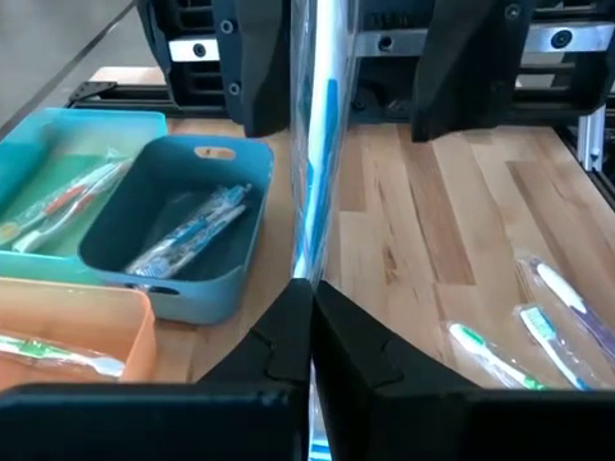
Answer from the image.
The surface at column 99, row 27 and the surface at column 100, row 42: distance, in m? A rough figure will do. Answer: 0.4
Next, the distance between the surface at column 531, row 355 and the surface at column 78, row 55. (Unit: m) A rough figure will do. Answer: 3.5
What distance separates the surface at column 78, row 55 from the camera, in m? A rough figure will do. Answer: 3.0
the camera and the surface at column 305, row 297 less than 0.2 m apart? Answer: yes
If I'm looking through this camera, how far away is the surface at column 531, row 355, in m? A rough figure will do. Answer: 0.4
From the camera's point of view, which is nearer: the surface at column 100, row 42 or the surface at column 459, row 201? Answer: surface at column 459, row 201
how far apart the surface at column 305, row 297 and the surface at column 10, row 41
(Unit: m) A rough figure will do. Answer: 4.2
